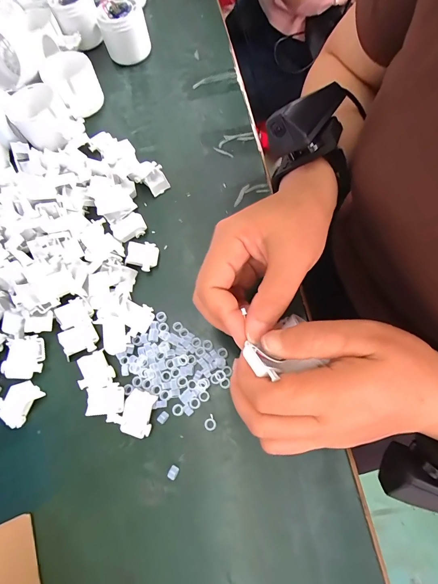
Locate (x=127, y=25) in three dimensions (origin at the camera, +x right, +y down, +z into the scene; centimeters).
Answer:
(-11.4, -33.2, 38.0)

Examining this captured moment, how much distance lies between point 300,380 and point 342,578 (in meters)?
0.144

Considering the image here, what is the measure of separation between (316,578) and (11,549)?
0.691ft

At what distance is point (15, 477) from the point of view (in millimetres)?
243

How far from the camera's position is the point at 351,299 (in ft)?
1.088

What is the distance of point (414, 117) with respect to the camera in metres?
0.184

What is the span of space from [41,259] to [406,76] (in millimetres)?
311

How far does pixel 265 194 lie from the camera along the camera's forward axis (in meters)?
0.324

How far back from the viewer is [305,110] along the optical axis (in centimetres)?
21.5

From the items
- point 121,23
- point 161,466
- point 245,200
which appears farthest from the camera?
point 121,23

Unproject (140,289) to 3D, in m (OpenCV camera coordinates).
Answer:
(-0.076, -0.003, 0.296)

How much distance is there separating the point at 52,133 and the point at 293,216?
29.3 centimetres

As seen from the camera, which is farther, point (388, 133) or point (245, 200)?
point (245, 200)

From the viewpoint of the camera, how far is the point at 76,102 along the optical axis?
355mm

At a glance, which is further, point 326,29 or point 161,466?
point 326,29

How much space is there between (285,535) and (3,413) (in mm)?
238

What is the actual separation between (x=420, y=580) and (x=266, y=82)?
1.254 metres

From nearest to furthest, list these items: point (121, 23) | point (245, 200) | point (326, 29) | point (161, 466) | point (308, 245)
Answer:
point (308, 245), point (161, 466), point (245, 200), point (121, 23), point (326, 29)

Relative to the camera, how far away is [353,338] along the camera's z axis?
175mm

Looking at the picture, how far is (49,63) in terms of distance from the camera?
353mm

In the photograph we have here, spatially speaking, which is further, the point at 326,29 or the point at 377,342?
the point at 326,29

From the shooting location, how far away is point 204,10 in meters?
0.450

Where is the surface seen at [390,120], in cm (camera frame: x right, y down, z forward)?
(11.2, -11.2, 20.0)
